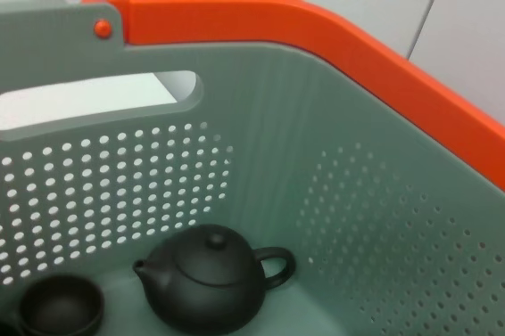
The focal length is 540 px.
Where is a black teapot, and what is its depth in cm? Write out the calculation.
Pixel: (205, 281)
Endpoints: (184, 230), (250, 319)
Apparent size = sqrt((250 - 184)^2 + (319 - 230)^2) = 111 px
Actual size ≈ 7.3 cm
Depth = focal length * actual size / apparent size = 540 * 7.3 / 111 = 35.5 cm
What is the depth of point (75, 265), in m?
0.340
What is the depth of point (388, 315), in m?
0.348
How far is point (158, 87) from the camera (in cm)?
55.6
